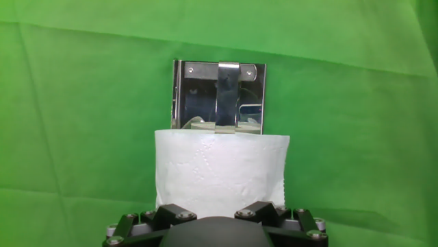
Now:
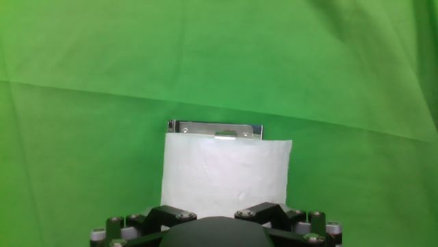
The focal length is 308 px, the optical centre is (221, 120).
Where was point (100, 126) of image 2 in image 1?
[108, 66]
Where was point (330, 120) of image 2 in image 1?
[331, 59]
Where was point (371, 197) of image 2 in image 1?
[370, 133]
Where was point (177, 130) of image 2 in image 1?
[182, 70]
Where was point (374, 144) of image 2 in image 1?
[373, 82]
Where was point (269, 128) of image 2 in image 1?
[272, 69]
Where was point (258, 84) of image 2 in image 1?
[261, 24]
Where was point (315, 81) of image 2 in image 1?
[316, 20]
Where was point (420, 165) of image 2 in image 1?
[418, 101]
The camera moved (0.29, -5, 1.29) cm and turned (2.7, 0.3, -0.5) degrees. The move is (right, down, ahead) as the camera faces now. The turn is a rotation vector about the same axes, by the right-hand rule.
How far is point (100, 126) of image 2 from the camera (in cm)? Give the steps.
Match in image 1: (108, 66)
Lens distortion: small
Corrected for the turn = (108, 66) rotated by (-2.7, -0.3, 0.5) degrees = (107, 80)
Disparity in y = 80 - 126 = -46 px
Pixels from centre = 80 - 120 = -40 px
Depth = (focal length * move down - pixels from centre * move ahead) / disparity = (308 * (-5) - (-40) * 1.29) / (-46) = (-1540 - (-51.6)) / (-46) = -1488.4 / (-46) = 32.4 cm
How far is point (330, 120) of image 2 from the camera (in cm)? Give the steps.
Match in image 1: (331, 59)
Lens distortion: small
Corrected for the turn = (331, 59) rotated by (-2.7, -0.3, 0.5) degrees = (329, 75)
Disparity in y = 75 - 120 = -45 px
Pixels from centre = 75 - 120 = -45 px
Depth = (focal length * move down - pixels from centre * move ahead) / disparity = (308 * (-5) - (-45) * 1.29) / (-45) = (-1540 - (-58.05)) / (-45) = -1481.95 / (-45) = 32.9 cm
